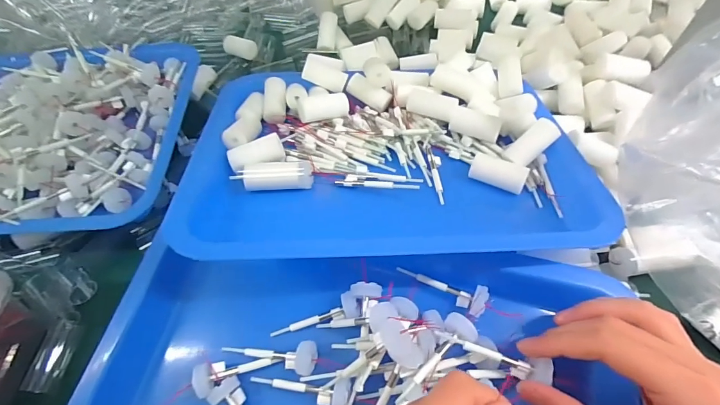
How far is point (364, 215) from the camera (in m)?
0.271
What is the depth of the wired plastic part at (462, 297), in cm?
25.7
